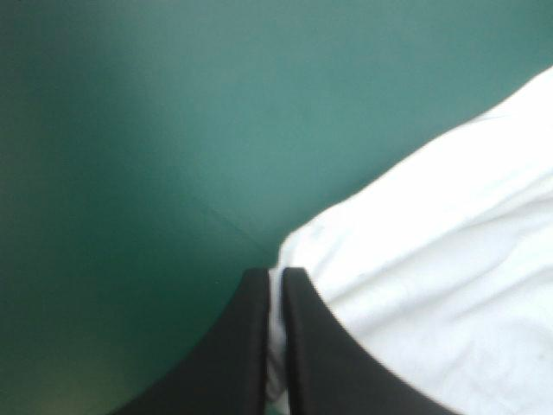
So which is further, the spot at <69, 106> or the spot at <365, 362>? the spot at <69, 106>
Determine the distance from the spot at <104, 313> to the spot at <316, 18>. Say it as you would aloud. twenty-five centimetres
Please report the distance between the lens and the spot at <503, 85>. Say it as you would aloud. thirty-two centimetres
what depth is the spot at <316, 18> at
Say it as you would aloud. thirty-one centimetres
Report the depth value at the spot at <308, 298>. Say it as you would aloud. ten centimetres
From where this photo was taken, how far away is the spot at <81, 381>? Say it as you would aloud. twenty-seven centimetres
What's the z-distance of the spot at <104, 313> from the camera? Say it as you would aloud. twenty-seven centimetres
